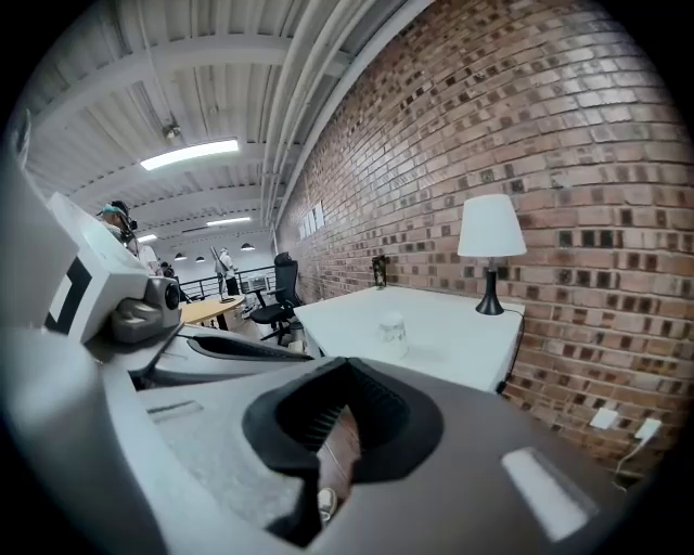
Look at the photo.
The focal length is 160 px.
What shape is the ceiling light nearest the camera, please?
A long, thin rectangle.

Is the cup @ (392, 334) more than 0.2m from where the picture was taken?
yes

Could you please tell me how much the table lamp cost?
I'm afraid the photo can't show what the lamp cost.

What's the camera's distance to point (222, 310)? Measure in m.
about 0.980m

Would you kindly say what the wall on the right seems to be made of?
It seems to be brick.

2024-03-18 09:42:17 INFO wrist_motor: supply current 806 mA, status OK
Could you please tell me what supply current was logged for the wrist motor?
The logged supply current was 806 mA.

